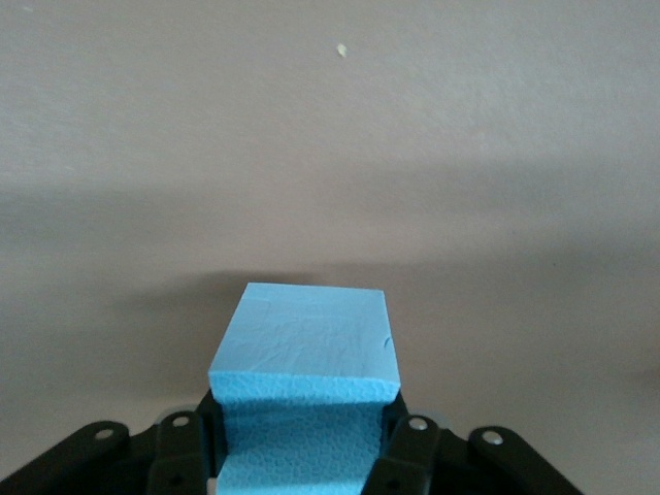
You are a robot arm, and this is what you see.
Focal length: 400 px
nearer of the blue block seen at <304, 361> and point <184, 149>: The blue block seen at <304, 361>
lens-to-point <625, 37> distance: 228 millimetres
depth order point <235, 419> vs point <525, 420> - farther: Point <525, 420>
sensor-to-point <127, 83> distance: 198 millimetres
